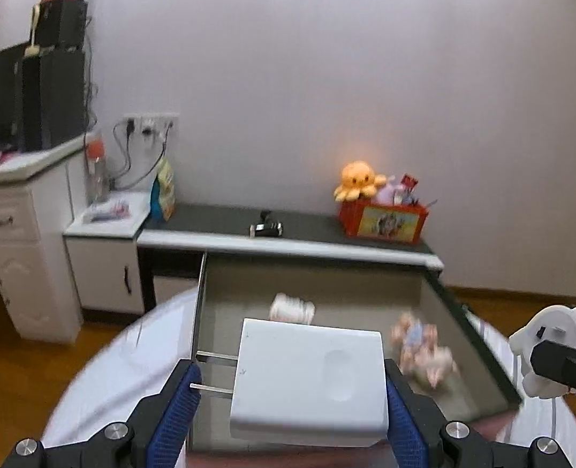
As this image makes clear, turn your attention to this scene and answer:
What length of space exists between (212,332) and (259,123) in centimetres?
111.3

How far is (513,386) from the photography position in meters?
0.22

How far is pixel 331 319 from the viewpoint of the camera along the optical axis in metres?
0.36

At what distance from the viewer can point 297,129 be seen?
4.286ft

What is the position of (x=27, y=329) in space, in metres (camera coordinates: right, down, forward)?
(-1.063, 0.345, 0.988)

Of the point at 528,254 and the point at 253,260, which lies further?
the point at 528,254

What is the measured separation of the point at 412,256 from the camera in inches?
48.57

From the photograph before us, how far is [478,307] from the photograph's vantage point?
5.531 ft

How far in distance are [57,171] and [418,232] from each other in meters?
1.41

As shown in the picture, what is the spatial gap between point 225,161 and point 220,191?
0.434 feet

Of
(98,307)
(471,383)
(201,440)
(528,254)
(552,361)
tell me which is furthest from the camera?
(528,254)

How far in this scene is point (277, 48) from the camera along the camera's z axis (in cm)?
115.1

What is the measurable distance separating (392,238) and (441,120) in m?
0.60

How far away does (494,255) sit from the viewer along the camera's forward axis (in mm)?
1663

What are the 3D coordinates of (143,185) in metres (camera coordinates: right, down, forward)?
(-0.617, -0.226, 1.322)

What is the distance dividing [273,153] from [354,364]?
130.2 centimetres

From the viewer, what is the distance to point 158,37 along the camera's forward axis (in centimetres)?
107.1

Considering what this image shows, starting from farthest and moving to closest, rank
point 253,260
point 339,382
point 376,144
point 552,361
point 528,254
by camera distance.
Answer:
point 528,254
point 376,144
point 253,260
point 552,361
point 339,382

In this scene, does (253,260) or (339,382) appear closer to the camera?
(339,382)

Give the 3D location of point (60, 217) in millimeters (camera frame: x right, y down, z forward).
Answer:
(-805, -86, 977)

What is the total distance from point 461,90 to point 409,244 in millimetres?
766

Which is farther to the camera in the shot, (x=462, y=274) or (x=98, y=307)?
(x=462, y=274)

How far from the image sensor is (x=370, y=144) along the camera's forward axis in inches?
53.33
